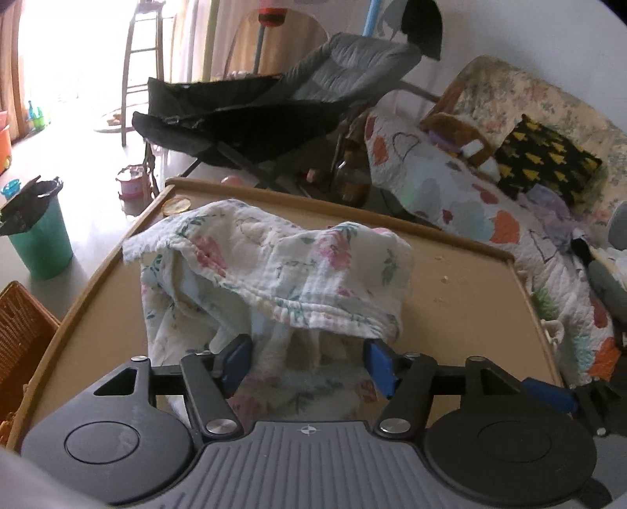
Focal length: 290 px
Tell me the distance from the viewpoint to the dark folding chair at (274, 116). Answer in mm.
About 644 millimeters.
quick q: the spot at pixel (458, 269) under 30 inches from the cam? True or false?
True
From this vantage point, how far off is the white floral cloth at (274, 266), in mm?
It's 168 millimeters away.
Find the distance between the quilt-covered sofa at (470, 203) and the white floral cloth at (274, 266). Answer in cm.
Straight line: 74.9 centimeters.
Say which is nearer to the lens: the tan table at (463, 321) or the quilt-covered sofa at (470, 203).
The tan table is nearer.
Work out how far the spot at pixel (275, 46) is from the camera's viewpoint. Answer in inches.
Estimated at 79.0 inches.
